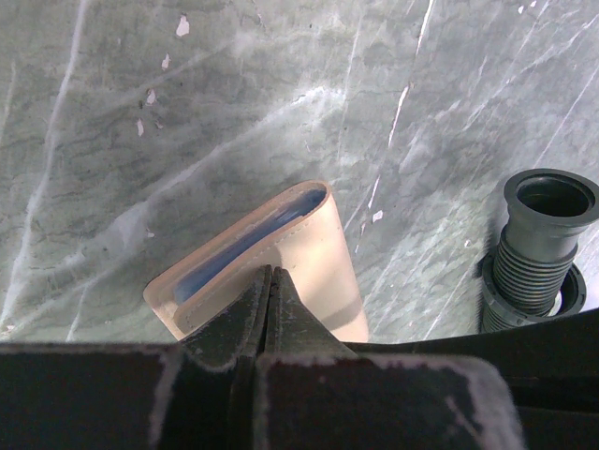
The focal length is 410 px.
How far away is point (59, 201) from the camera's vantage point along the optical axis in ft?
0.360

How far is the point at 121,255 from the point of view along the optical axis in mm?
128

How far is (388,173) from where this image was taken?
19.4 centimetres

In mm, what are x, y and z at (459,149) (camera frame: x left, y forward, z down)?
(-87, 222, -41)

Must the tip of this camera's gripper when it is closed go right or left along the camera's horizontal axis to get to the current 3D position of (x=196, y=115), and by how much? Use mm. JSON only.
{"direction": "left", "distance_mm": 22}

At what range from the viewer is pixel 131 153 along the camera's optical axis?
0.381ft

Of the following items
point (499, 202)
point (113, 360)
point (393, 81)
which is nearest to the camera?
point (113, 360)

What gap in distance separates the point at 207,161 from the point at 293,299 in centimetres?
5.5

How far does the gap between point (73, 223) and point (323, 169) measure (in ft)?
0.308

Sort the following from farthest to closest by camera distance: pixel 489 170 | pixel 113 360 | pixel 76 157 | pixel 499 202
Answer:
pixel 499 202, pixel 489 170, pixel 76 157, pixel 113 360

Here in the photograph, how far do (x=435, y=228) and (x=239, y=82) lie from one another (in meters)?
0.163

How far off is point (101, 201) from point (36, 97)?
0.032m

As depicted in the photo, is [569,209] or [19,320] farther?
[569,209]

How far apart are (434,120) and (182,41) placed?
13.1cm

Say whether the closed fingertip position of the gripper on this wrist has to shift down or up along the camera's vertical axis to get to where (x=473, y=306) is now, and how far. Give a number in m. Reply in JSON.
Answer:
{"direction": "down", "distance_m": 0.051}

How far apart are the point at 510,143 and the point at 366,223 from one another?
0.124m

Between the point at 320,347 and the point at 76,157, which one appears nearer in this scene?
the point at 320,347

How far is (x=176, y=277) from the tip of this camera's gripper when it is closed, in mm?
35

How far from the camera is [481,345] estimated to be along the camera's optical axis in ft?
0.421

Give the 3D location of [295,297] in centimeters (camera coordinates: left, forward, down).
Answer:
(0.1, 11.1, 2.0)

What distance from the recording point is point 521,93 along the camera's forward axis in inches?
9.31

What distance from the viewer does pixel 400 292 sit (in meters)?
0.255

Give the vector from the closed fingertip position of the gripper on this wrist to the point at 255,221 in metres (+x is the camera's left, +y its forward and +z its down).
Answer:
(0.007, 0.003, -0.020)

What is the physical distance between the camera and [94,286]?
127 mm

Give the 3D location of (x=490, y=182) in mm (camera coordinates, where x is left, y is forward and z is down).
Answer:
(-124, 263, -28)

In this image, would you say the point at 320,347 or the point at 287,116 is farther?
the point at 287,116

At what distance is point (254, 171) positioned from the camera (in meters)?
0.145
